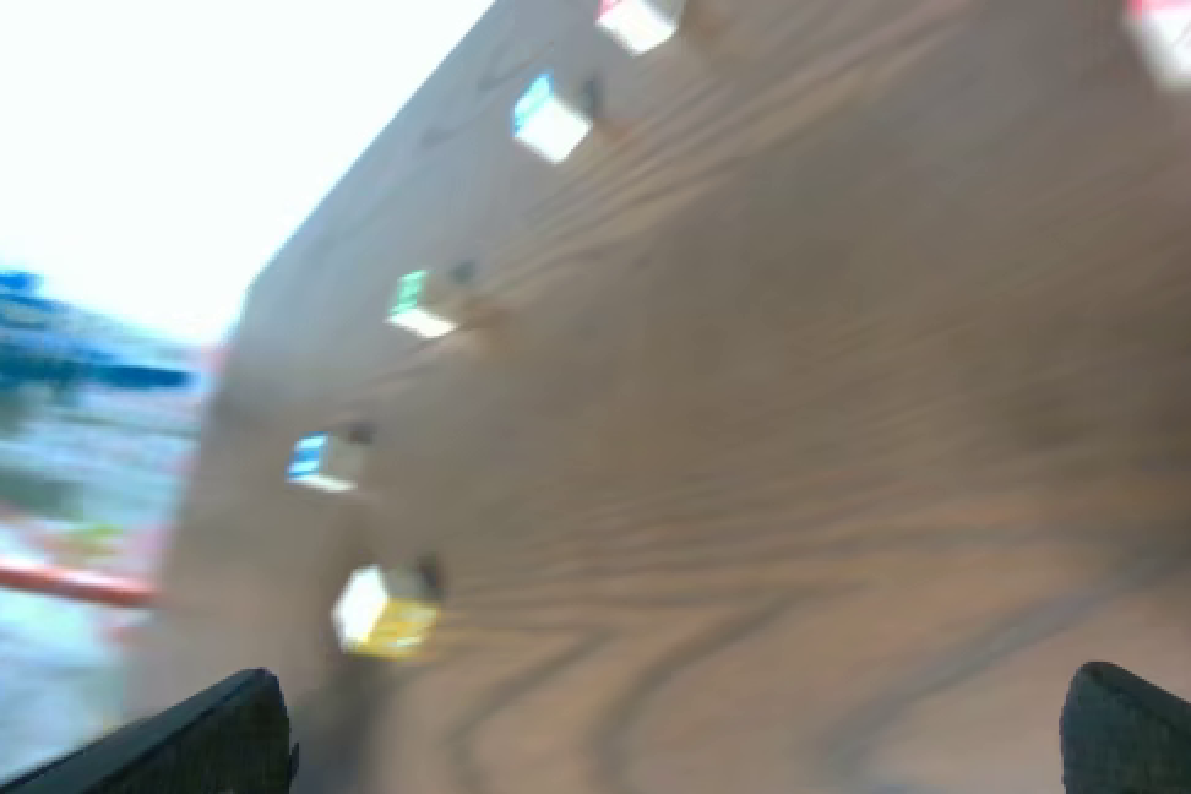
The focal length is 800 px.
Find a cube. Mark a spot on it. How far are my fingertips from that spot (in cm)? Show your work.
Where the fingertips would meet: at (662, 729), depth ≈ 9.5 cm
Cube: at (550, 121), depth ≈ 42.6 cm
Forward = object depth - fingertip depth = 42.6 - 9.5 = 33.1 cm
Right of the fingertips ≈ -6.1 cm
Down from the fingertips ≈ -20.5 cm
Straight-line distance = √(forward² + right² + down²) = √(33.1² + (-6.1)² + (-20.5)²) = 39.4 cm
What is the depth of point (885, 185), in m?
0.259
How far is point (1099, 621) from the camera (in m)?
0.174
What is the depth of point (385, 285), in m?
0.585
